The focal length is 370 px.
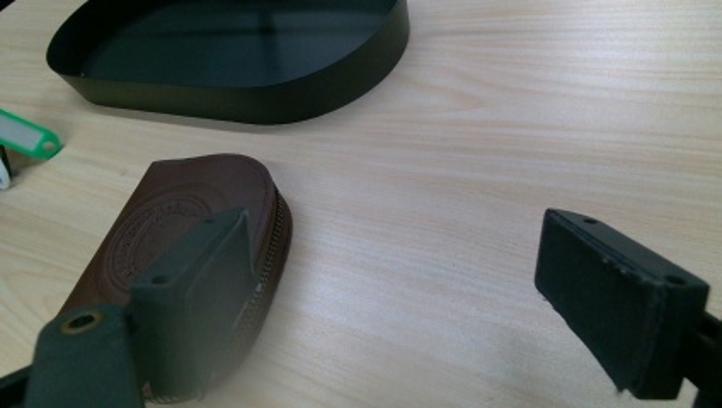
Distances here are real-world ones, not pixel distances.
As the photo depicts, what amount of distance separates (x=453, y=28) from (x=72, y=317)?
0.806 ft

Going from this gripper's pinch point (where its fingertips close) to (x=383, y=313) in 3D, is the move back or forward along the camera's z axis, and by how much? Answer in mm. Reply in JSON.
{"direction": "forward", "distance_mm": 38}

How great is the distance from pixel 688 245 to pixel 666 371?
10.2cm

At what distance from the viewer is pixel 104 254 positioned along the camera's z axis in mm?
163

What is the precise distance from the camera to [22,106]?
0.311 metres

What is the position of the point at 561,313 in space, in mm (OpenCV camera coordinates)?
(48, 26, 88)

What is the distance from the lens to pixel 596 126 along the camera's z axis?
175 mm

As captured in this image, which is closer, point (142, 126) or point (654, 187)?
point (654, 187)

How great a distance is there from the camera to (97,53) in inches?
13.05

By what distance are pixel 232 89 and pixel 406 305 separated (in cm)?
14.9

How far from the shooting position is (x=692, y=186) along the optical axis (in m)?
0.150

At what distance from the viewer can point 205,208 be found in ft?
0.545

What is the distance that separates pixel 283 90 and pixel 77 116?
0.636ft

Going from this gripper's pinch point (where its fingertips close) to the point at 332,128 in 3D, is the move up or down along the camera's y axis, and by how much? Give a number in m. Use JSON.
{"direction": "up", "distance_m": 0.050}

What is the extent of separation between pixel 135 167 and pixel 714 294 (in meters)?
0.292

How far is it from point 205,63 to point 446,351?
26.2 cm

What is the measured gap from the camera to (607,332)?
0.239ft

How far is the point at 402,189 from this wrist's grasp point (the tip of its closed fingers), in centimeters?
7.0

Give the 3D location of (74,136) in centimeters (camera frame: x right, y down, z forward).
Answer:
(-21.0, -4.9, 26.9)

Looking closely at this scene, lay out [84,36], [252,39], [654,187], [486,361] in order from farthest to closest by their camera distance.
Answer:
[84,36]
[252,39]
[654,187]
[486,361]

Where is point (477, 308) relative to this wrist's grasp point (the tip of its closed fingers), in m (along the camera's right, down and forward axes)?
(0.037, 0.034, 0.031)

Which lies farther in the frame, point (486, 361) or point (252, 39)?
point (252, 39)

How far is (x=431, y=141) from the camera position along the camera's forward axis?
0.630 feet

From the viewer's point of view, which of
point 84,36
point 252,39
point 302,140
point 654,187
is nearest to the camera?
point 654,187

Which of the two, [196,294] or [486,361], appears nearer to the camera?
[196,294]

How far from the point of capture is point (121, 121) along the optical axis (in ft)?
0.869

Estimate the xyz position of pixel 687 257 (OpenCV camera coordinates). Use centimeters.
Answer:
(12.1, 2.0, 13.6)
